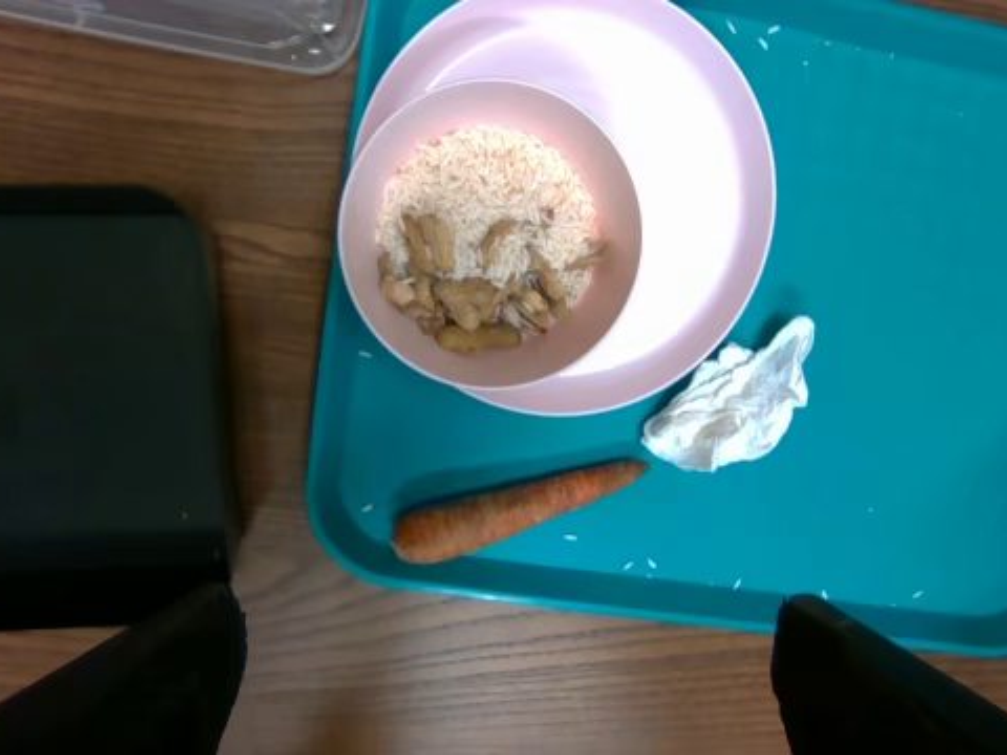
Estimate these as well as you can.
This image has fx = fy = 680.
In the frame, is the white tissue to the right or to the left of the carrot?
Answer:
right
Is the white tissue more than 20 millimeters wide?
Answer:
yep
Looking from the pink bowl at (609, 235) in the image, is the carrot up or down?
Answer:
down
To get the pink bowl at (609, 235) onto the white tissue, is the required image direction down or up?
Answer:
down
